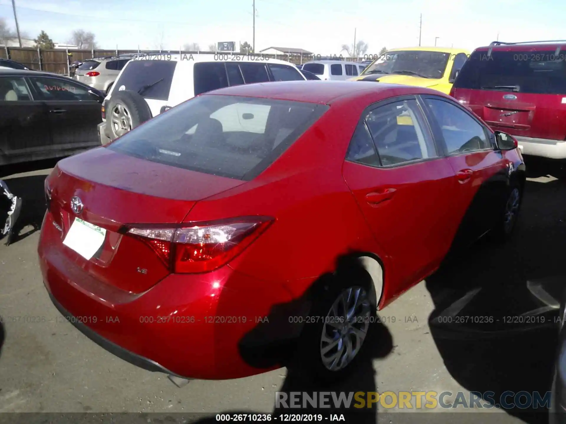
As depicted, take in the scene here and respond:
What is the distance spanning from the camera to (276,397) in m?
2.71

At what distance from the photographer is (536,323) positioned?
11.5ft

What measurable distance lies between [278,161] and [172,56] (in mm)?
5285

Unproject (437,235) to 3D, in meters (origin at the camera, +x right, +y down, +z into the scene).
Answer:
(1.05, 0.16, 3.38)

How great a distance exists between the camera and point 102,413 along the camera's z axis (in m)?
2.54

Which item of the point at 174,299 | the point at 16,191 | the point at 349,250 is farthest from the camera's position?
the point at 16,191

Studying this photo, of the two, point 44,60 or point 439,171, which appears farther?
point 44,60

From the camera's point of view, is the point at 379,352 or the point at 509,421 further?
the point at 379,352

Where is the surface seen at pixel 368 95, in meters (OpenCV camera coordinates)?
(0.53, -0.72, 3.05)

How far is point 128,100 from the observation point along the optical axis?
6027 mm

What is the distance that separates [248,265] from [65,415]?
4.33 feet

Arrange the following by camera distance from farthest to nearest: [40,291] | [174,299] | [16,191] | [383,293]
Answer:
[16,191] → [40,291] → [383,293] → [174,299]

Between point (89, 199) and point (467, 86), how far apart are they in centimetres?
667

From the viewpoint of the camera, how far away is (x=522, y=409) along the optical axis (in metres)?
2.68

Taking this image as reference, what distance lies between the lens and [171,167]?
8.27 ft

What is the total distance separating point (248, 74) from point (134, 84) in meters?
1.70

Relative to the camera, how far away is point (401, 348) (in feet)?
10.4

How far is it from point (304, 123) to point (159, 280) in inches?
46.3

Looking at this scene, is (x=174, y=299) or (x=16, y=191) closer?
(x=174, y=299)

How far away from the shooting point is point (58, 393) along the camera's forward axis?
267 centimetres

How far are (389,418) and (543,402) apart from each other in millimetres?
877

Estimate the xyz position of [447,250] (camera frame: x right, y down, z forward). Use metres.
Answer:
(1.19, 0.28, 3.59)

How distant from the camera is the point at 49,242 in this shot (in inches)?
106
